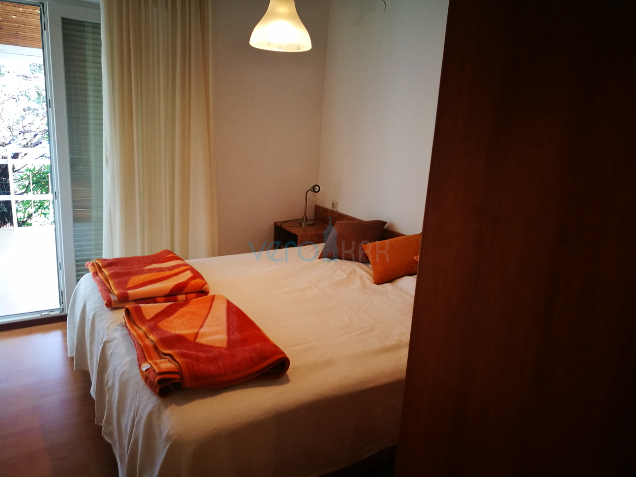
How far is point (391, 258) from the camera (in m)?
3.079
